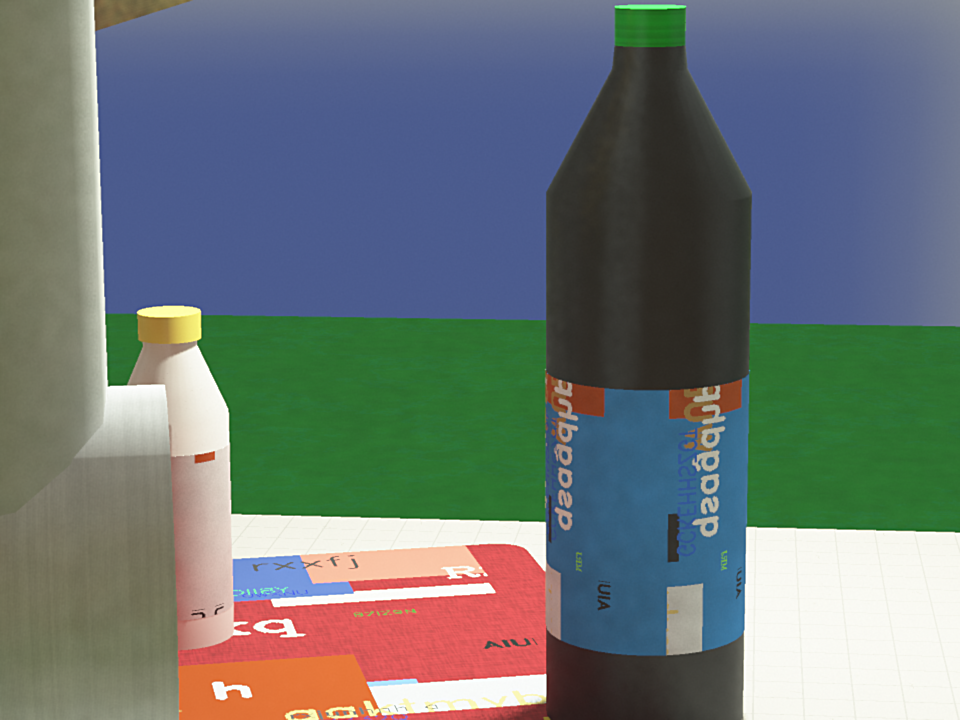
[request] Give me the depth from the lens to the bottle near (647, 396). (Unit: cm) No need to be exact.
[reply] 98 cm
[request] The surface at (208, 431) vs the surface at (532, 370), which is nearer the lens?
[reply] the surface at (208, 431)
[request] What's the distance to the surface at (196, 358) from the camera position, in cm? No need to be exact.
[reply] 114 cm
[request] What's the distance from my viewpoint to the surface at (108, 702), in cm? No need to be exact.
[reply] 67 cm
